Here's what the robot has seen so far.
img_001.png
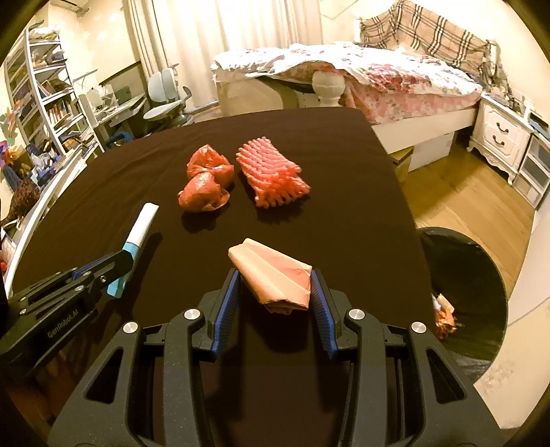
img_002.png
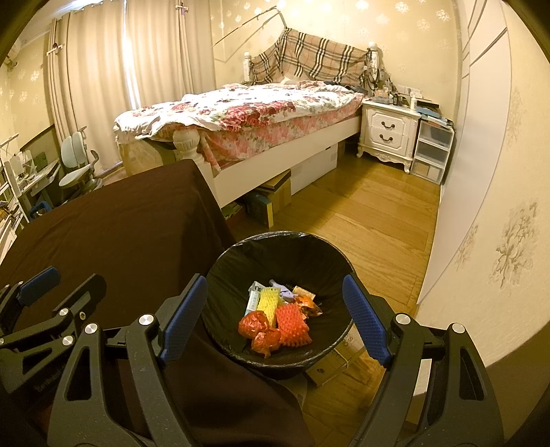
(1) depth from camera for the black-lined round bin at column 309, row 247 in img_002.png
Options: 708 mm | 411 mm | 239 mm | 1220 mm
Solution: 411 mm
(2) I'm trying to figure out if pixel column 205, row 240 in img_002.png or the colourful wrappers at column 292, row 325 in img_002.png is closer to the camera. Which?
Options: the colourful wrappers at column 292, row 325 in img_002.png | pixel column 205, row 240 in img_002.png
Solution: the colourful wrappers at column 292, row 325 in img_002.png
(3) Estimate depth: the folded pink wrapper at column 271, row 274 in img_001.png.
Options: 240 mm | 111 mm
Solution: 111 mm
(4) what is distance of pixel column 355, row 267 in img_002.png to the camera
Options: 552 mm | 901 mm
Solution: 901 mm
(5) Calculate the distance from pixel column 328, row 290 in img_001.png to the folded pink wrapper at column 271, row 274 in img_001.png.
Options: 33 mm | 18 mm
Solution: 33 mm
